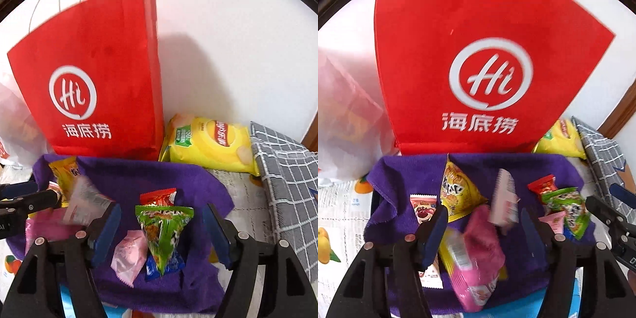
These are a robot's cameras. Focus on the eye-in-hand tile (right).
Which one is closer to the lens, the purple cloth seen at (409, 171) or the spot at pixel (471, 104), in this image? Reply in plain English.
the spot at pixel (471, 104)
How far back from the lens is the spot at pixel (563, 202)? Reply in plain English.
Estimated at 0.181 m.
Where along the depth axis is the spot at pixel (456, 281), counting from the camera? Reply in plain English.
The spot at pixel (456, 281) sits about 0.107 m away.
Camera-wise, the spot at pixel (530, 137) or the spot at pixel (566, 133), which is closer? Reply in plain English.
That would be the spot at pixel (530, 137).
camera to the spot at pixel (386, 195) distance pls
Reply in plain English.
The depth is 0.168 m.
